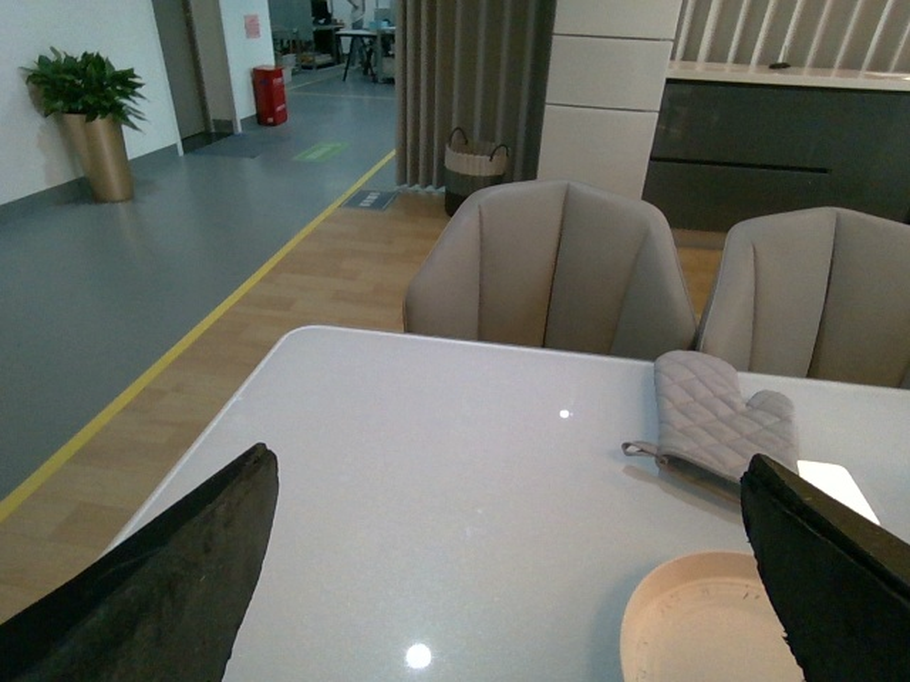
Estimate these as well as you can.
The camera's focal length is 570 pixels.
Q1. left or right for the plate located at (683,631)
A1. right

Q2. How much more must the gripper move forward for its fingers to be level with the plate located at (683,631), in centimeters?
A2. approx. 18.6 centimeters

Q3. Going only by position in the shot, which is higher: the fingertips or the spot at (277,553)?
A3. the fingertips

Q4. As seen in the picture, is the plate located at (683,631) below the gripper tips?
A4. yes

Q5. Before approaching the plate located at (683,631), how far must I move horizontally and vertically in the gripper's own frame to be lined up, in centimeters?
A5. right 16.6 centimeters, down 33.2 centimeters

